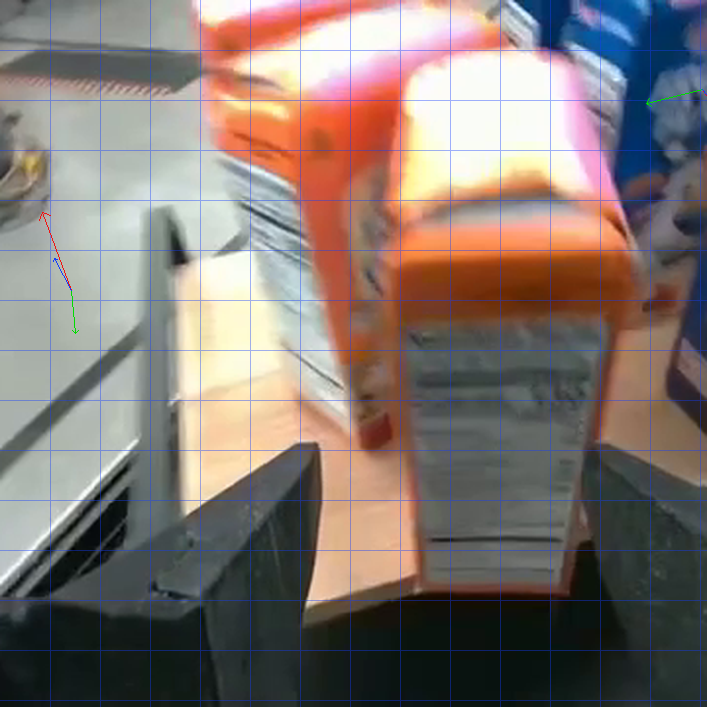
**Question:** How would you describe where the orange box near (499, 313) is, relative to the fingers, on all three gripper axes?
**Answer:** 0.7 cm right / 2.6 cm up / 0.7 cm forward

